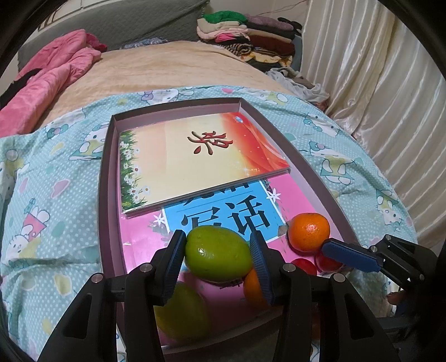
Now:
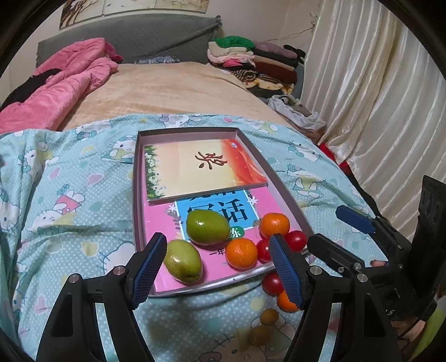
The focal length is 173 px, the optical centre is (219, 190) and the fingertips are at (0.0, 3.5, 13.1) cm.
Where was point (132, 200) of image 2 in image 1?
[99, 214]
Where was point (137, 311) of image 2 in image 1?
out of view
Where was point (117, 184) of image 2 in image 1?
[86, 191]
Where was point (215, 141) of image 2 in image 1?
[213, 116]
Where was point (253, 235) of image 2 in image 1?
[280, 249]
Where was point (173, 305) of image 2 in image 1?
out of view
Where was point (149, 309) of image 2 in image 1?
out of view
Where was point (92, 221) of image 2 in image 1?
[55, 252]
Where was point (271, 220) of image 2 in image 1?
[306, 224]
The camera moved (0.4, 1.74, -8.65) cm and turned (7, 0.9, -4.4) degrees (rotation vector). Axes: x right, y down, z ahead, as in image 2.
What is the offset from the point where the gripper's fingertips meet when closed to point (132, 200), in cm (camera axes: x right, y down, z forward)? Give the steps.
In image 1: (99, 214)
Lens distortion: too large to triangulate
Depth by eye ≈ 19.9 cm
Right of the camera ≈ -11.1 cm
Down from the camera ≈ 1.2 cm
Offset = (right, down, depth) − fingertips = (-11.1, 1.2, 19.9) − (0.0, 3.5, 13.1) = (-11.1, -2.3, 6.8) cm
Would the fingertips close on that exact spot? no
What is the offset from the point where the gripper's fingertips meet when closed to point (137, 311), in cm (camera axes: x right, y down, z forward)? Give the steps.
In image 1: out of view, so can't triangulate
Depth by eye ≈ 11.9 cm
Right of the camera ≈ -7.7 cm
Down from the camera ≈ 11.3 cm
Offset = (right, down, depth) − fingertips = (-7.7, 11.3, 11.9) − (0.0, 3.5, 13.1) = (-7.7, 7.8, -1.2) cm
Would the fingertips close on that exact spot? no
